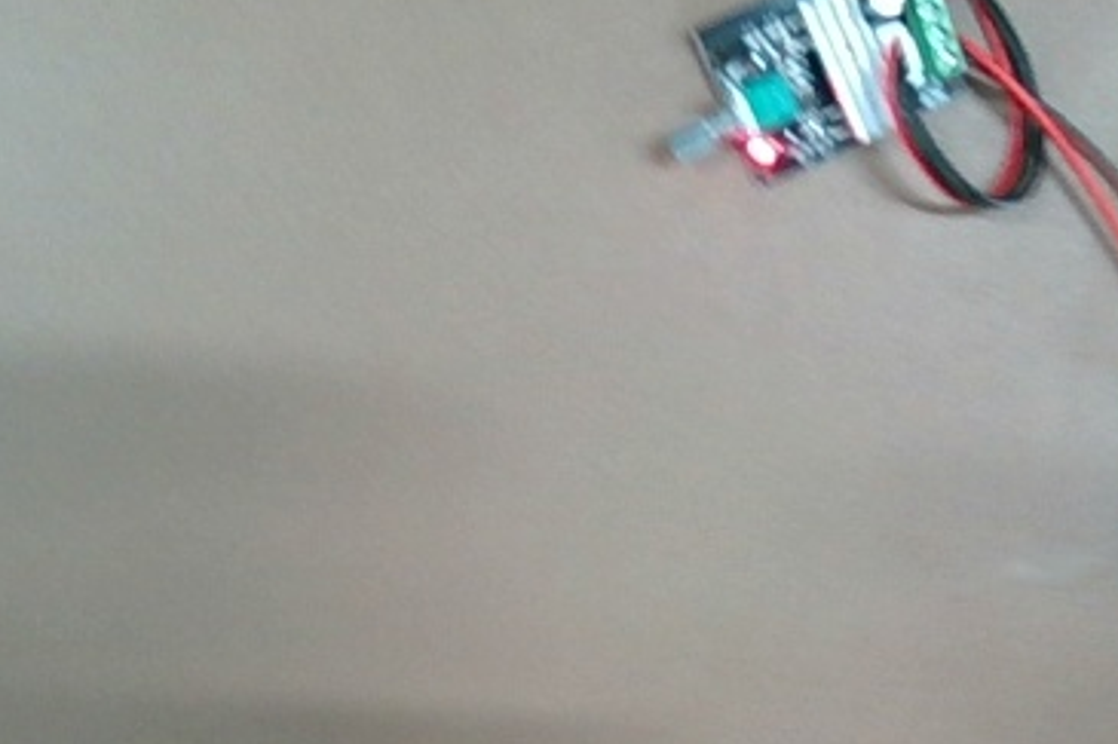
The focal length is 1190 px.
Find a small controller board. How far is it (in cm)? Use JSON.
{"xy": [800, 62], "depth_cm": 24.6}
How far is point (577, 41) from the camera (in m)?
0.250
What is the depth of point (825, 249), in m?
0.265
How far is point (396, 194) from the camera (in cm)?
25.2
